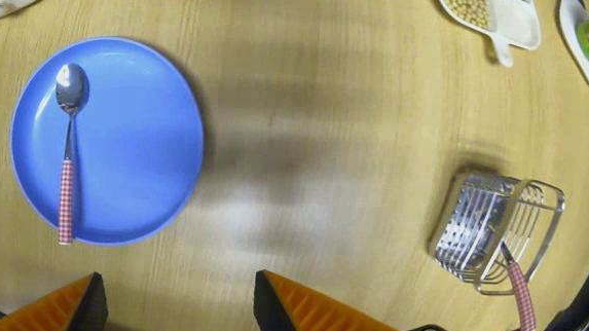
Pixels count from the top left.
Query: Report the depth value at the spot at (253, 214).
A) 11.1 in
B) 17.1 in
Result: A
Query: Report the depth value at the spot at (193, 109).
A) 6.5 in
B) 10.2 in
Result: B
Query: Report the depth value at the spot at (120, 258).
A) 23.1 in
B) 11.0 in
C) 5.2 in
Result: B
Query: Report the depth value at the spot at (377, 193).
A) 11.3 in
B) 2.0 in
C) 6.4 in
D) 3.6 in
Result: A
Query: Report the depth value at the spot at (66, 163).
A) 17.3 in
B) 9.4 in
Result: B
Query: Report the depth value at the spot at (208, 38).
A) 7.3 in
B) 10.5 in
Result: B
